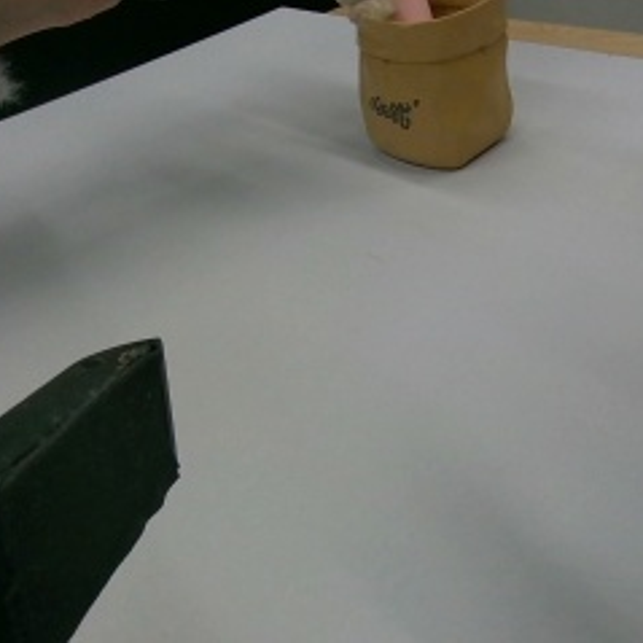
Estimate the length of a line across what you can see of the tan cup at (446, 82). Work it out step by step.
Physical size ≈ 7.5 cm
Edge pixels: (360, 89), (505, 78)
Size in pixels = √((505 − 360)² + (89 − 78)²) = 145 px
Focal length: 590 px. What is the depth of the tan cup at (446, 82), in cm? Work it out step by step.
Distance = focal length × physical size / size in pixels = 590 × 7.5 / 145 = 30.5 cm
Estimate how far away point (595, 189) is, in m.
0.276
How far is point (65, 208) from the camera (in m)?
0.359
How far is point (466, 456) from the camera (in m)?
0.180
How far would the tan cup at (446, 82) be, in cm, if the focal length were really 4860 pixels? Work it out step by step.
Distance = focal length × physical size / size in pixels = 4860 × 7.5 / 145 = 251.4 cm
